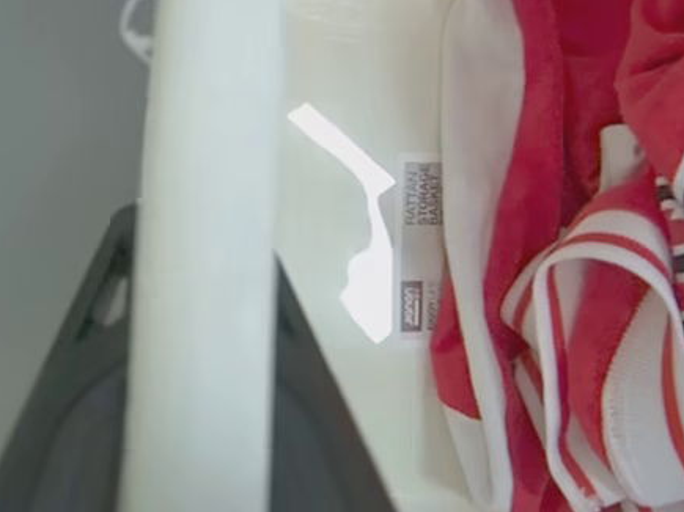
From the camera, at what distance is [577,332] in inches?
7.86

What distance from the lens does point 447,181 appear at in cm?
21.2

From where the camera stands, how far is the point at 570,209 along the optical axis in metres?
0.211

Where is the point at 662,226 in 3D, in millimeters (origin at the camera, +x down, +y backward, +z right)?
(-7, -177, 65)

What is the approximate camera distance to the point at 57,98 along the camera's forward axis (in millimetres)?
209

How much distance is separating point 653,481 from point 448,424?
2.09 inches

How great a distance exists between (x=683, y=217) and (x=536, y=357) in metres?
0.052

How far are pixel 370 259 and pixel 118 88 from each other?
3.45 inches

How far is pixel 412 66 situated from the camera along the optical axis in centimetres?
22.3

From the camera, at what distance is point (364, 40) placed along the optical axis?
0.221 metres

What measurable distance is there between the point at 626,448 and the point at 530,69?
0.301 feet

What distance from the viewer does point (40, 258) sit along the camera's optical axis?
215 mm

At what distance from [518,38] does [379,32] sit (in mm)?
38

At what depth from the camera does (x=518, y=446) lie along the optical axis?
22.2cm

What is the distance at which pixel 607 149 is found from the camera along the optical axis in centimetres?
19.4

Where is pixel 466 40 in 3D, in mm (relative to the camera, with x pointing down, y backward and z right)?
(-56, -207, 31)

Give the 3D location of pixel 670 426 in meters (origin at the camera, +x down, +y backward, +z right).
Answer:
(0.037, -0.191, 0.070)

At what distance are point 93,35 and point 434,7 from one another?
0.097 metres
